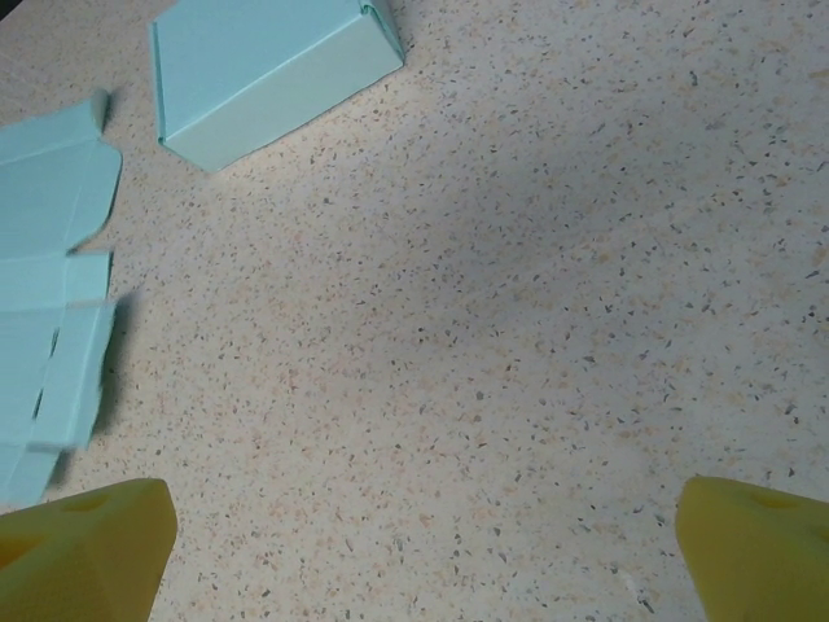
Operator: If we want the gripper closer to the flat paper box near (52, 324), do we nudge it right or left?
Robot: left
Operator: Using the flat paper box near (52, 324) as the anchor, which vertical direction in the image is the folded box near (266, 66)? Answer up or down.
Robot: up
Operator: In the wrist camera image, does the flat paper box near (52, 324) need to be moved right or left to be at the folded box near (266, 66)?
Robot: right
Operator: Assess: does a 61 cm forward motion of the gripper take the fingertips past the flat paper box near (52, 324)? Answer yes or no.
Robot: yes
